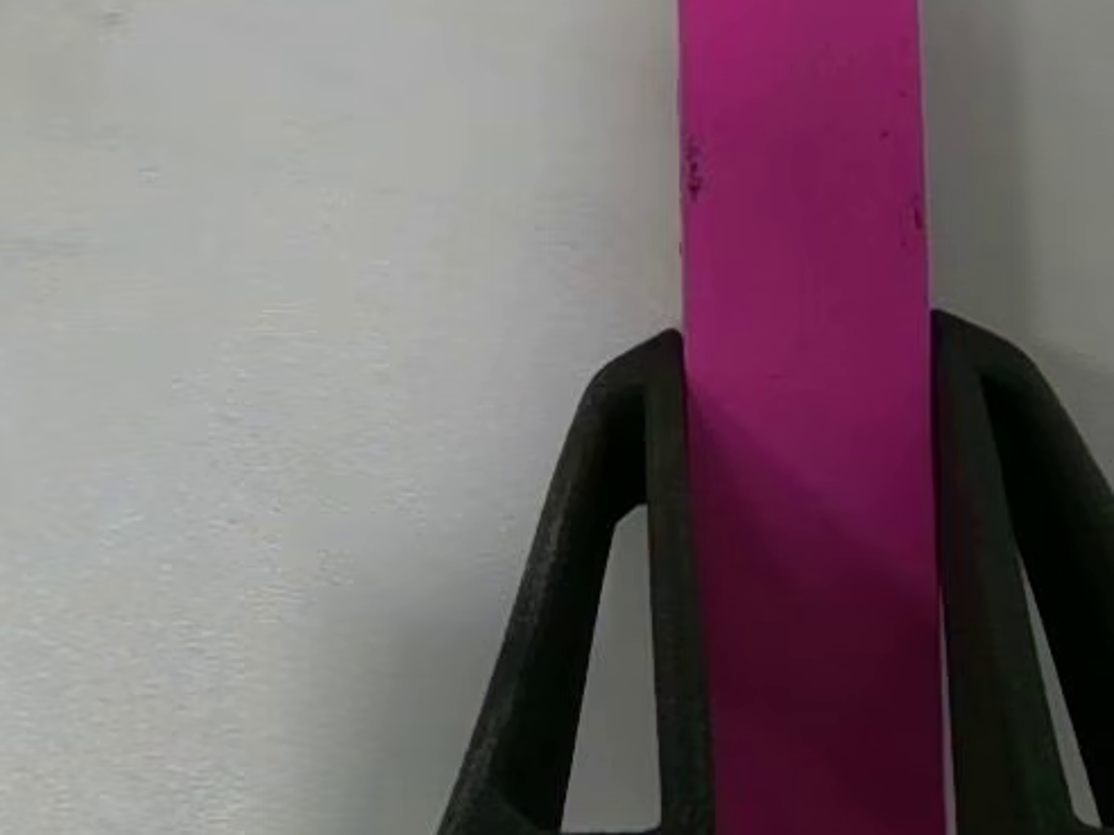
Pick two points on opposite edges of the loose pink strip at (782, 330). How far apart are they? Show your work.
Real size ≈ 1.9 cm
Edge pixels: (685, 335), (929, 325)
Apparent size = √((929 − 685)² + (335 − 325)²) = 244 px
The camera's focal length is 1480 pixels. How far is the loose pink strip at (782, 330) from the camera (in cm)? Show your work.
Distance from the camera = focal length × real size / apparent size = 1480 × 1.9 / 244 = 11.5 cm
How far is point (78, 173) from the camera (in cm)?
13.2
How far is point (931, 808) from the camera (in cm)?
11.7
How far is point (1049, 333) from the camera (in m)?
0.129
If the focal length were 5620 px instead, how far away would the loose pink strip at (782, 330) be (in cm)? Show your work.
Distance from the camera = focal length × real size / apparent size = 5620 × 1.9 / 244 = 43.8 cm
